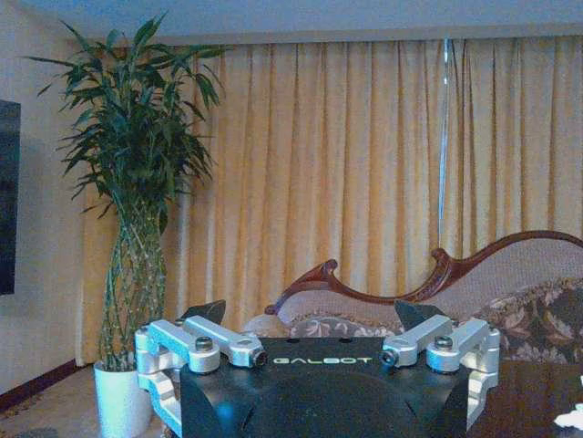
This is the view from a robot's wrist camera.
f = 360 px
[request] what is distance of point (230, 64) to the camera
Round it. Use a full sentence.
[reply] Measured from the camera, point (230, 64) is 249cm away.
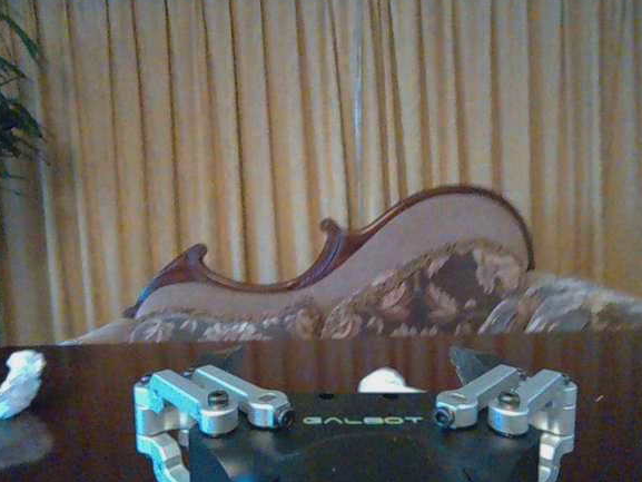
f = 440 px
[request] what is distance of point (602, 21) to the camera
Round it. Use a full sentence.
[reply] Measured from the camera, point (602, 21) is 215cm away.
